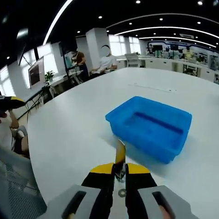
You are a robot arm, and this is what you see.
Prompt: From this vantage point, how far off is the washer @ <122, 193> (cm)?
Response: 11 centimeters.

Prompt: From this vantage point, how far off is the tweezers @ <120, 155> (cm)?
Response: 8 centimeters.

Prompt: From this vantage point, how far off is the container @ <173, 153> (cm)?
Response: 11 centimeters.

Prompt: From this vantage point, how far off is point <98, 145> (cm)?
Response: 22 centimeters.

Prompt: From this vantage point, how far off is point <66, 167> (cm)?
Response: 17 centimeters.

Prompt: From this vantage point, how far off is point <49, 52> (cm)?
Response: 298 centimeters.

